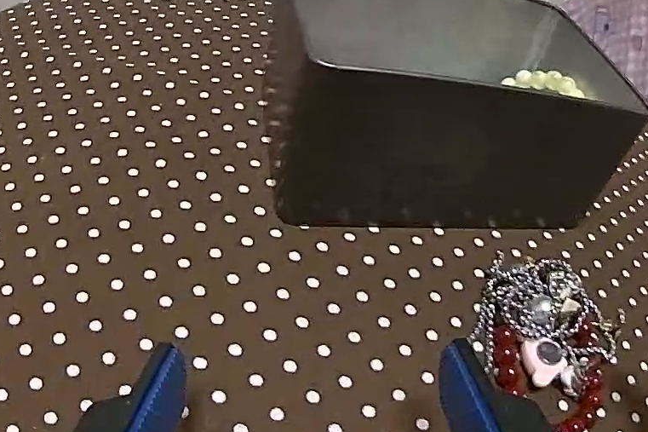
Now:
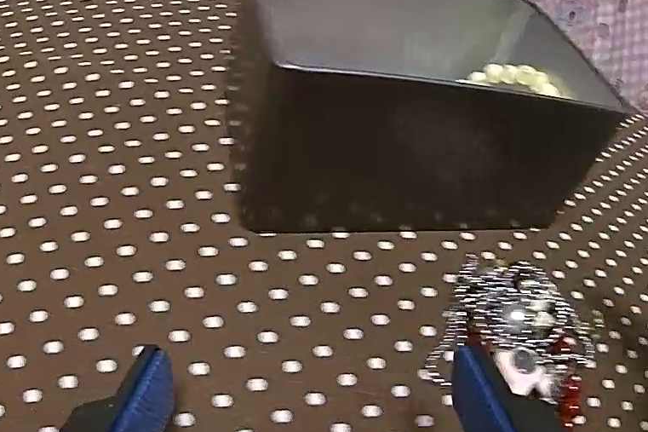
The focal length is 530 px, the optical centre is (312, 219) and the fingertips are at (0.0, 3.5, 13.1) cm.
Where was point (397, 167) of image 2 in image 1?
[430, 165]
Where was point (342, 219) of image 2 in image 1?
[377, 214]
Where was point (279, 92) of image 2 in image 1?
[318, 92]
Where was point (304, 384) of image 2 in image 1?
[331, 369]
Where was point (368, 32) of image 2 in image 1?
[404, 36]
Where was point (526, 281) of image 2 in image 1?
[554, 273]
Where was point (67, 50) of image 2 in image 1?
[113, 52]
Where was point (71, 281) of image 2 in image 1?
[110, 266]
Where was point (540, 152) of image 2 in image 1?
[567, 153]
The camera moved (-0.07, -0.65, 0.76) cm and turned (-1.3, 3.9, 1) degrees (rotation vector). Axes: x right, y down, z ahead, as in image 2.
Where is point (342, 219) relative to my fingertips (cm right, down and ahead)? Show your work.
Match in image 1: (377, 214)
Lens distortion: small
With the camera's turn undone = (377, 214) rotated by (1.3, -3.9, -1) degrees = (340, 201)
Shift in y = 201 - 219 = -18 px
Pixels from centre = 201 - 219 = -18 px
Depth = (focal length * move down - pixels from centre * move ahead) / shift = (530 * (-0.65) - (-18) * 0.76) / (-18) = (-344.5 - (-13.68)) / (-18) = -330.82 / (-18) = 18.4 cm
Right of the camera = (x - centre x) * depth / focal length = (342 - 312) * 18.4 / 530 = 1.0 cm
Down from the camera = (y - centre y) * depth / focal length = (219 - 219) * 18.4 / 530 = 0.0 cm
Offset = (right, down, depth) - fingertips = (1.0, 0.0, 18.4) - (0.0, 3.5, 13.1) = (1.0, -3.5, 5.3) cm
Between the fingers? no
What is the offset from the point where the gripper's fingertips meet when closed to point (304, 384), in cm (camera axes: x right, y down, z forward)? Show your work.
Match in image 1: (331, 369)
Lens distortion: too large to triangulate
Depth by eye ≈ 14.7 cm
Right of the camera = (x - centre x) * depth / focal length = (304 - 312) * 14.7 / 530 = -0.2 cm
Down from the camera = (y - centre y) * depth / focal length = (384 - 219) * 14.7 / 530 = 4.6 cm
Offset = (right, down, depth) - fingertips = (-0.2, 4.6, 14.7) - (0.0, 3.5, 13.1) = (-0.2, 1.1, 1.6) cm
Between the fingers? maybe
